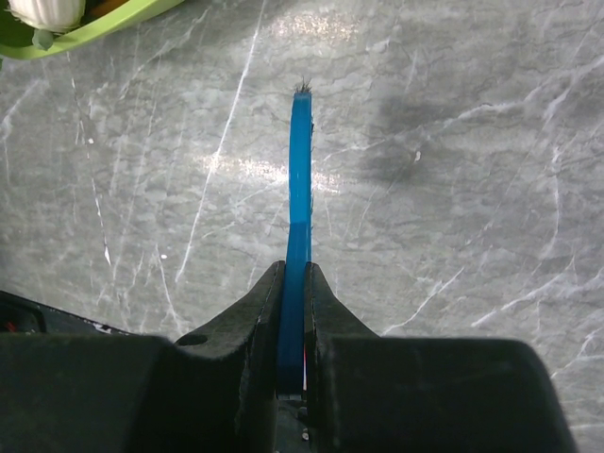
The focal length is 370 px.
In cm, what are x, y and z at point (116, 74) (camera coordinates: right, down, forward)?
(-18.0, -14.0, 34.3)

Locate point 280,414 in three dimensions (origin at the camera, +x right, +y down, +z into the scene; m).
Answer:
(-0.007, 0.048, 0.093)

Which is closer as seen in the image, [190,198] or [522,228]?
[522,228]

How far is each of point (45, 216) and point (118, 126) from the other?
187 mm

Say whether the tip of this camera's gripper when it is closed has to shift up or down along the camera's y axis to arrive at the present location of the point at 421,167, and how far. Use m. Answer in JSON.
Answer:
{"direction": "up", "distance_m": 0.062}

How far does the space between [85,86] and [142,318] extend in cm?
27.8

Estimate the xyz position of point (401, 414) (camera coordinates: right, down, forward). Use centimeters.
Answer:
(0.7, 1.5, 2.9)

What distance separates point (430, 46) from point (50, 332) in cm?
62.9

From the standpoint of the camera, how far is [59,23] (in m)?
0.24

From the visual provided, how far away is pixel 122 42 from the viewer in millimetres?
328

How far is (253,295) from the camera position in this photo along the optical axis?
102mm

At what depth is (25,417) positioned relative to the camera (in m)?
0.03

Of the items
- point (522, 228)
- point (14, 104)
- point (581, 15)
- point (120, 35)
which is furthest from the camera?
point (14, 104)

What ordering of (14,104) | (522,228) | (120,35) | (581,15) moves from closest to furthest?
(581,15)
(522,228)
(120,35)
(14,104)

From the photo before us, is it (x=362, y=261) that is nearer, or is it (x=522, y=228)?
(x=522, y=228)

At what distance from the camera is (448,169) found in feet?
0.91

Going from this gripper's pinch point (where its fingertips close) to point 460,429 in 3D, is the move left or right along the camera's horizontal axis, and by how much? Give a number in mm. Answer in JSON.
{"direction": "right", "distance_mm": 17}

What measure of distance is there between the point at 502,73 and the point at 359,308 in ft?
0.74

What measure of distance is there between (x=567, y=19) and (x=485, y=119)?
70mm

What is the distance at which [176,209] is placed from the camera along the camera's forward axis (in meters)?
0.38

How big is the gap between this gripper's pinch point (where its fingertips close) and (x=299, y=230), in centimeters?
1.6

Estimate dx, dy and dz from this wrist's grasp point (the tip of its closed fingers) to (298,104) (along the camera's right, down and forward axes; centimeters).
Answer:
(0.1, -7.2, 1.6)

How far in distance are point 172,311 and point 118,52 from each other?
11.18 inches

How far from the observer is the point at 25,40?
0.27m

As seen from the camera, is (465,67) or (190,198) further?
(190,198)

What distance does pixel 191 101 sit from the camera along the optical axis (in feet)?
1.08

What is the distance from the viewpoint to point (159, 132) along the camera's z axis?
35.2 cm
